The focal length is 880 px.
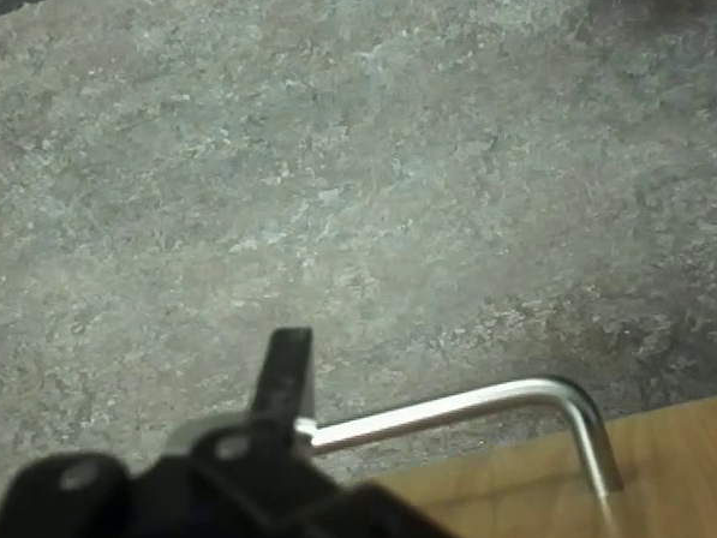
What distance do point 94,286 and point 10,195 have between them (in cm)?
15.8

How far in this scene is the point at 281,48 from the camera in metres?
0.999

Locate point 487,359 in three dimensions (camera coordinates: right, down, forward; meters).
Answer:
(0.140, 0.099, 0.960)

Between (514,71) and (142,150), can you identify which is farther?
(142,150)

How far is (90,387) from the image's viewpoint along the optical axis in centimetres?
107.7

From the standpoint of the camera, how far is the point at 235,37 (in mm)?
1011

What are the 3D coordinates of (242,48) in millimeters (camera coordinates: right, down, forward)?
(-134, -254, 1010)

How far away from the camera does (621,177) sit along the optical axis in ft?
3.002

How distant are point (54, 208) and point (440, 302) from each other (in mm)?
483

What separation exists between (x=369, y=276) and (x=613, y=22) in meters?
0.376

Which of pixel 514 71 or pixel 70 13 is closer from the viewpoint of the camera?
pixel 514 71

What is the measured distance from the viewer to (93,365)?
1074 millimetres

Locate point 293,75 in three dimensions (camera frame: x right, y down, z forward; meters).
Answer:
(-0.073, -0.221, 0.997)

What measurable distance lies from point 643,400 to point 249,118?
534 mm

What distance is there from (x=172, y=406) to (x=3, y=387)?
0.227m

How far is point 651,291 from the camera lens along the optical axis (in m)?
0.914

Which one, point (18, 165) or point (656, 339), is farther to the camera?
point (18, 165)

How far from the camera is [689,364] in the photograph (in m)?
0.909

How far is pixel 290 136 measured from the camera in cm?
100.2

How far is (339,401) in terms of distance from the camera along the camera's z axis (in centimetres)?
100.3

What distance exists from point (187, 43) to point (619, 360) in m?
0.603
